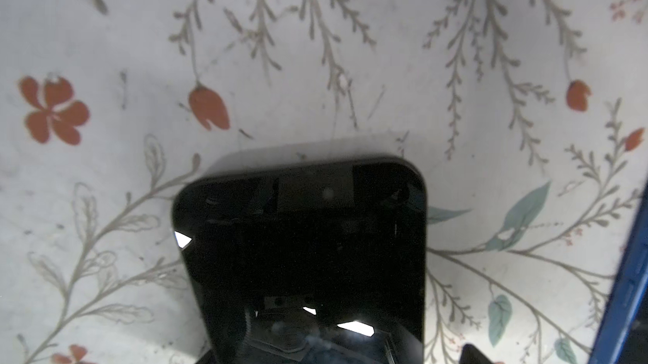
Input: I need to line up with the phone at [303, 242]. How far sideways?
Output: 1.1 centimeters left
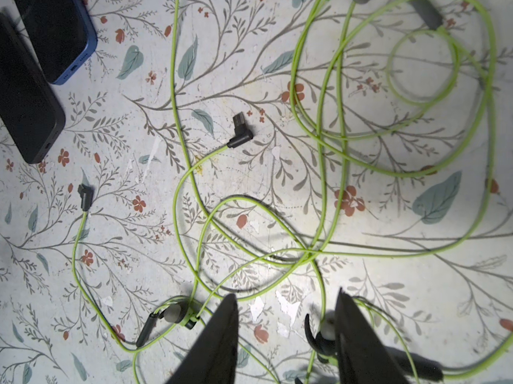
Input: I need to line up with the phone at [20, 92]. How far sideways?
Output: 27.6 centimeters left
